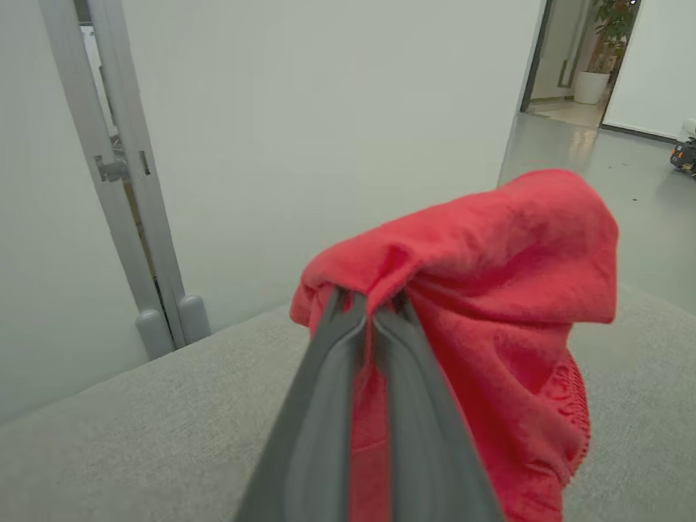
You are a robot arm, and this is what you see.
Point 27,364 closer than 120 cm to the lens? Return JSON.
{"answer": true}
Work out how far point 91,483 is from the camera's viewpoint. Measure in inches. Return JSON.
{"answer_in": 10.0}
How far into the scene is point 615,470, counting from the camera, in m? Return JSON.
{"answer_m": 0.278}
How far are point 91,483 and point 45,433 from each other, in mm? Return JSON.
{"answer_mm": 76}
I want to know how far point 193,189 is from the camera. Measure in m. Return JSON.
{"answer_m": 0.499}
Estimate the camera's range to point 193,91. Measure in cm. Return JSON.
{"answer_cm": 43.8}
